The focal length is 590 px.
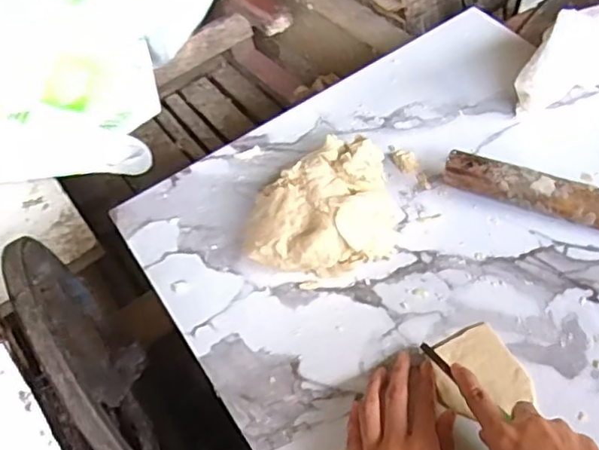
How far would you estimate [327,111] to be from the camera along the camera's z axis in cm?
66.0

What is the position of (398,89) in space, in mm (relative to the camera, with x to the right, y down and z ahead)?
(112, -153, 660)

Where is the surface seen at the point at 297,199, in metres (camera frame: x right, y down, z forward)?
(0.000, -0.022, 0.524)

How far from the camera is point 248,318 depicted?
0.532 meters

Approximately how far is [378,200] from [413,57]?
0.255m

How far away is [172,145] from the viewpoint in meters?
1.228

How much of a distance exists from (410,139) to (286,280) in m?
0.204

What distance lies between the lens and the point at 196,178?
0.637 m

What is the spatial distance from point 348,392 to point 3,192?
0.721 meters

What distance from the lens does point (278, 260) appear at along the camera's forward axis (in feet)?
1.723

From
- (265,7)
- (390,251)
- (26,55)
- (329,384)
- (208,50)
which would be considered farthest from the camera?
(208,50)

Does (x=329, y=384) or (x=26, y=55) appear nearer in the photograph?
(x=329, y=384)

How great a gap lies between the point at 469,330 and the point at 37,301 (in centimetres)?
32.0

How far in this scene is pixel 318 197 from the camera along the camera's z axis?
51.1cm

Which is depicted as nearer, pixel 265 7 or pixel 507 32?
pixel 507 32

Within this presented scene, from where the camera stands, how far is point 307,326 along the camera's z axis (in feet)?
1.699

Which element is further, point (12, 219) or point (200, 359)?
point (12, 219)

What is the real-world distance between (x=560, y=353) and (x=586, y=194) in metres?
0.143

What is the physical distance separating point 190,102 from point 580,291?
0.991 m

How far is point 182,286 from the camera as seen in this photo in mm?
563

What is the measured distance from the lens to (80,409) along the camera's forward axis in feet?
1.290

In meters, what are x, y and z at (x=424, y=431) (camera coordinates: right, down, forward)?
(0.087, 0.144, 0.404)

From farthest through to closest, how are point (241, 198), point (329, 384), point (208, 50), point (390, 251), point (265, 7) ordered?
point (208, 50) → point (265, 7) → point (241, 198) → point (390, 251) → point (329, 384)
